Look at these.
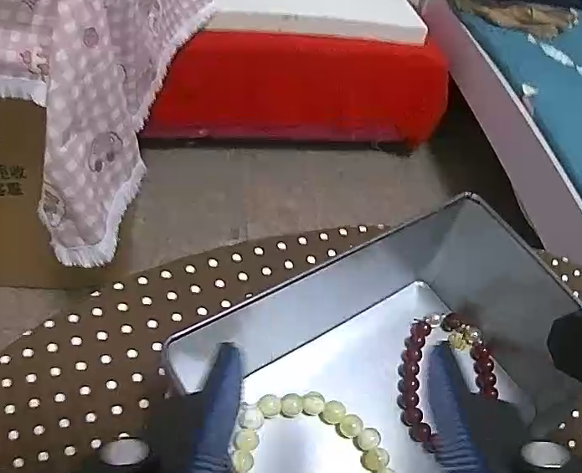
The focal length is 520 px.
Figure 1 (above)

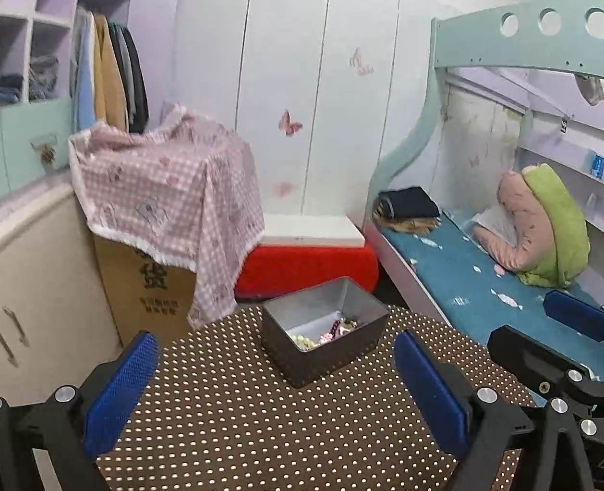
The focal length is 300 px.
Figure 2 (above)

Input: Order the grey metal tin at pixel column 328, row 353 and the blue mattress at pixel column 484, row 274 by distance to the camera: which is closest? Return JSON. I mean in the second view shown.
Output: {"answer": "grey metal tin"}
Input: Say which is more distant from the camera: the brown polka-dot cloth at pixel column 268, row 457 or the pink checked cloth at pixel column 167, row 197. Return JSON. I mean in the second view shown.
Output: {"answer": "pink checked cloth"}
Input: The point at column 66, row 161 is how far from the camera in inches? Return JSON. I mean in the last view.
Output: {"answer_in": 29.3}
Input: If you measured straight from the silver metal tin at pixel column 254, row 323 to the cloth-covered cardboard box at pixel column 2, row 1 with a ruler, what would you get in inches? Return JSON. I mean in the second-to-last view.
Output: {"answer_in": 20.9}
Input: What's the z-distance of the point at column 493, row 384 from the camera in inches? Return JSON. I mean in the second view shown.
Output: {"answer_in": 13.2}
